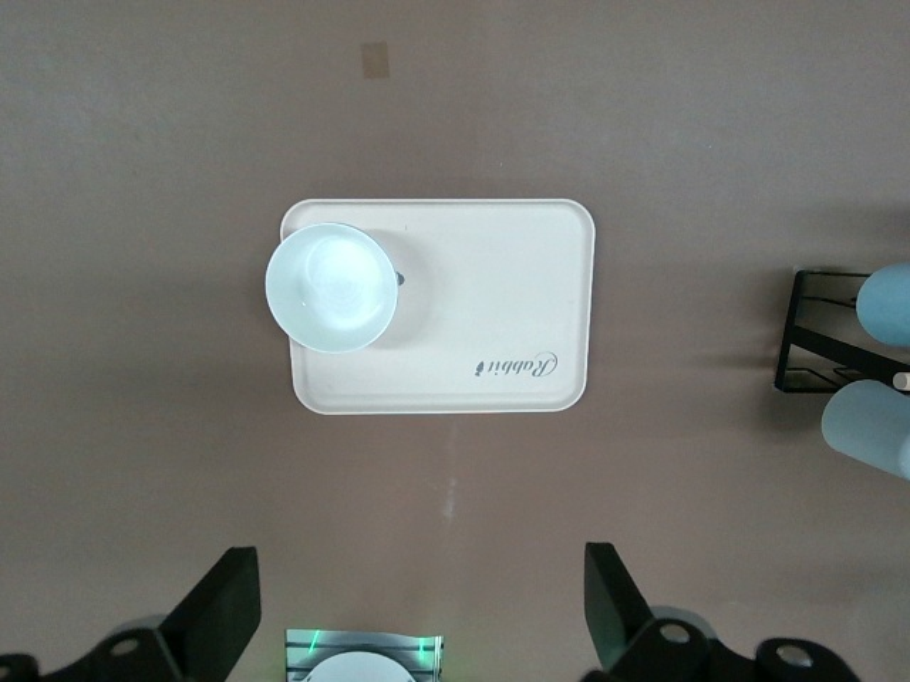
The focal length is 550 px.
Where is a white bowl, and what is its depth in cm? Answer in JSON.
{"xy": [330, 276], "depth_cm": 53.6}
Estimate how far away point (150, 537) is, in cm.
62.7
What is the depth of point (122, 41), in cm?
49.1
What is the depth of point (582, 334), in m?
0.576
